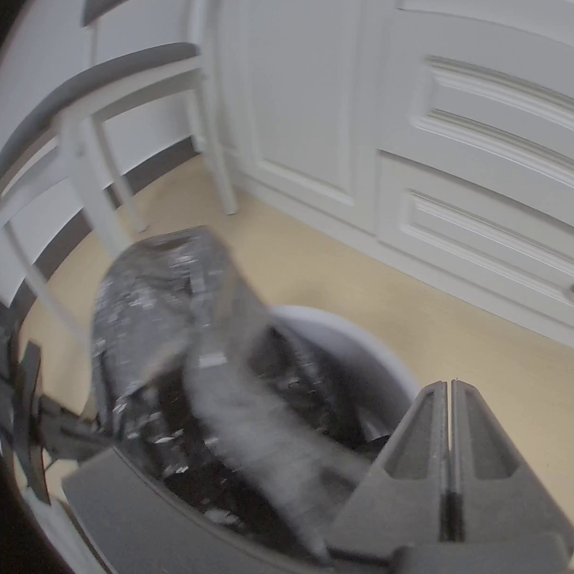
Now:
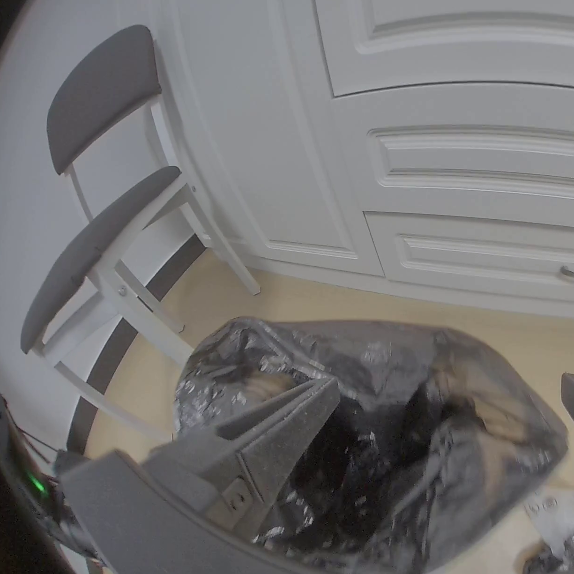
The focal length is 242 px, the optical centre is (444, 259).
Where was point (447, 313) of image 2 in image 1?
[430, 297]
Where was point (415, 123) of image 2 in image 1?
[482, 64]
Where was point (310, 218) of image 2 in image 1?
[317, 143]
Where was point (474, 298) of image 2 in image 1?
[466, 290]
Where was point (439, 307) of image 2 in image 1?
[424, 288]
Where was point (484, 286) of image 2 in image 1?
[482, 280]
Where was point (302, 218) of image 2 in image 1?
[308, 141]
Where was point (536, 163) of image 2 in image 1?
out of view
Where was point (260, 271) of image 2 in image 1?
[244, 192]
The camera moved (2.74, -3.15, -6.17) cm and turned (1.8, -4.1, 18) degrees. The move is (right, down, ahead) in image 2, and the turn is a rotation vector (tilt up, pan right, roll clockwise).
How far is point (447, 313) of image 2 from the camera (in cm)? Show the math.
Same point in image 1: (430, 297)
Lens distortion: small
With the camera's turn undone = (430, 297) rotated by (-1.8, 4.1, -18) degrees = (461, 304)
Shift in x = 461 - 447 = 14 px
Pixels from centre = 461 - 444 = 17 px
Depth = (focal length * move right - pixels from centre * move ahead) / shift = (242 * 2.74 - 17 * (-6.17)) / 14 = (663.08 - (-104.89)) / 14 = 767.97 / 14 = 54.9 cm
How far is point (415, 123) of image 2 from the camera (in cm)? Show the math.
Same point in image 1: (482, 64)
Lens distortion: too large to triangulate
Depth ~ 27.5 cm
